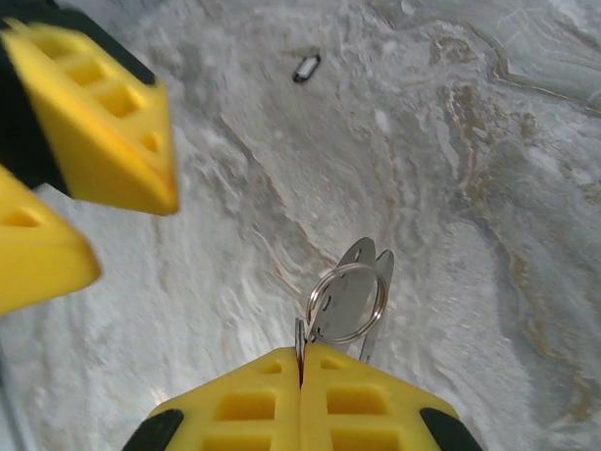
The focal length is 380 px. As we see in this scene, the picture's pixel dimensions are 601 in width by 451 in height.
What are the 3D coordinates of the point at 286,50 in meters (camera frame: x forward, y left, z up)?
(0.488, 0.018, 0.225)

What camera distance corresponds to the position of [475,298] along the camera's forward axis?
0.31 meters

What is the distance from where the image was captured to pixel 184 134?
0.46 m

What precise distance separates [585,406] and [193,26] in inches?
24.43

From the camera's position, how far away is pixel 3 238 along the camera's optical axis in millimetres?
73

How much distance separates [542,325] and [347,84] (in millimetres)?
310

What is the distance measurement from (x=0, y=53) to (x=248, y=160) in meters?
0.32

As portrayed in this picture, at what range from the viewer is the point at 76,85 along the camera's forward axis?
10.1cm

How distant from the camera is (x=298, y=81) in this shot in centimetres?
45.9

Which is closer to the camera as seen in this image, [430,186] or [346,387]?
[346,387]

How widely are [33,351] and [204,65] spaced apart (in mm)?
393

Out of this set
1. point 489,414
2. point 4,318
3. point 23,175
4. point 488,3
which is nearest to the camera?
point 23,175

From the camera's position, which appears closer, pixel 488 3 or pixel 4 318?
pixel 4 318

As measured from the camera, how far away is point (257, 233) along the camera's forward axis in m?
0.38

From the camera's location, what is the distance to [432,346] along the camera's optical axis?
11.87 inches

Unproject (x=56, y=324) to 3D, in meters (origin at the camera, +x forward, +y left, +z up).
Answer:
(0.386, 0.250, -0.101)

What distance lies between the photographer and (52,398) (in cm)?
35.2
